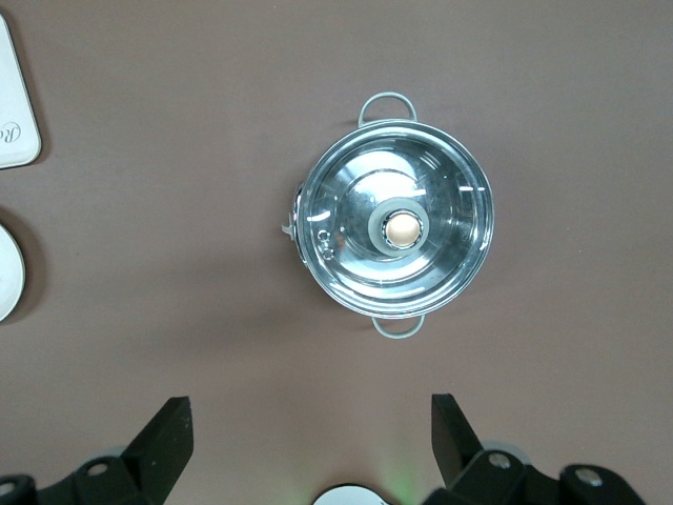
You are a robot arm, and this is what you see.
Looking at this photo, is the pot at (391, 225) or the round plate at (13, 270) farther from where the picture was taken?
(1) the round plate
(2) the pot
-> 1
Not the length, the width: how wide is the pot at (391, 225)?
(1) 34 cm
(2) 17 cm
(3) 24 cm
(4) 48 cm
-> 3
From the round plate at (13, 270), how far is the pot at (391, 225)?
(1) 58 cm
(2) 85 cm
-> 1
